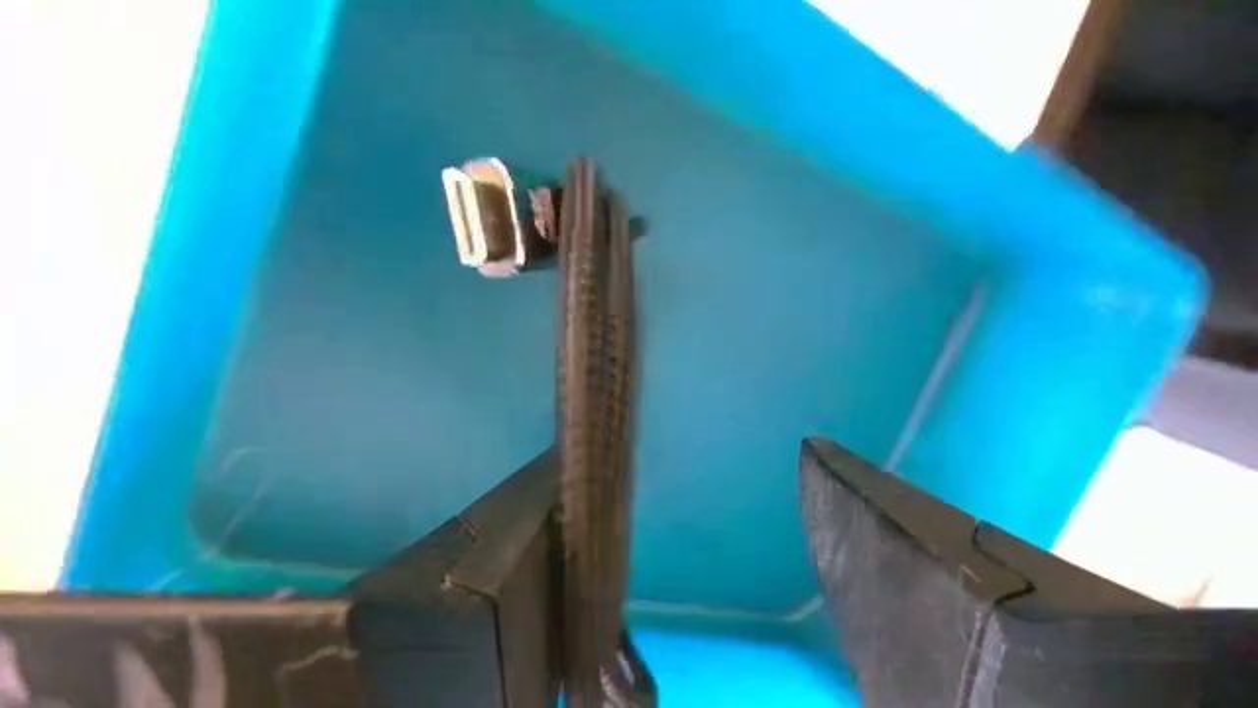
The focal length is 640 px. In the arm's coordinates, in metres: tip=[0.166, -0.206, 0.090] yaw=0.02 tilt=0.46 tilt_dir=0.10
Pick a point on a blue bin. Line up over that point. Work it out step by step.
Blue bin: at (276, 394)
Spot straight below the gripper: (526, 336)
Gap right in the picture ≈ -0.068 m
Gap up in the picture ≈ -0.008 m
Picture right, in the arm's axes = (cos(yaw), sin(yaw)) = (cos(0.02), sin(0.02)) = (1.000, 0.020)
Picture up, in the arm's axes = (-sin(yaw), cos(yaw)) = (-0.020, 1.000)
Move = gap right × picture right + gap up × picture up = -0.068 × (1.000, 0.020) + (-0.008) × (-0.020, 1.000) = (-0.068, -0.009) m
Goal = tip + move = (0.166, -0.206) + (-0.068, -0.009) = (0.098, -0.215) m
Distance to move = √((-0.068)² + (-0.009)²) = 0.069 m
Lined up to begin with (within 0.02 m)? 0.069 ≥ 0.02, so no
